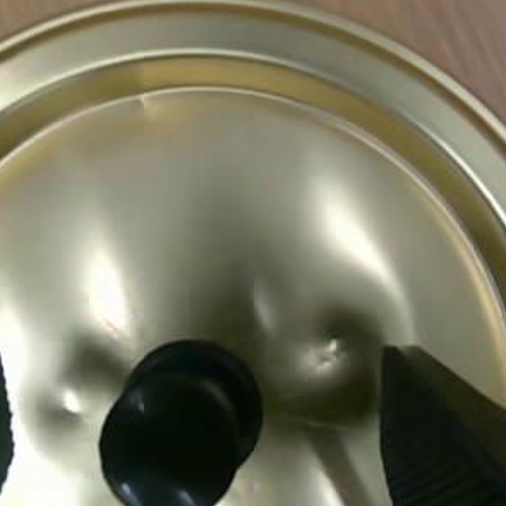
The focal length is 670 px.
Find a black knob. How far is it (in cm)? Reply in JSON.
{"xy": [182, 426], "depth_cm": 11.0}
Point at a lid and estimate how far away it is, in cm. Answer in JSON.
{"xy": [240, 174], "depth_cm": 14.7}
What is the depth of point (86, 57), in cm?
14.1
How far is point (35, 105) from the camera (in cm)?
14.3
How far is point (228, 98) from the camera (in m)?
0.149
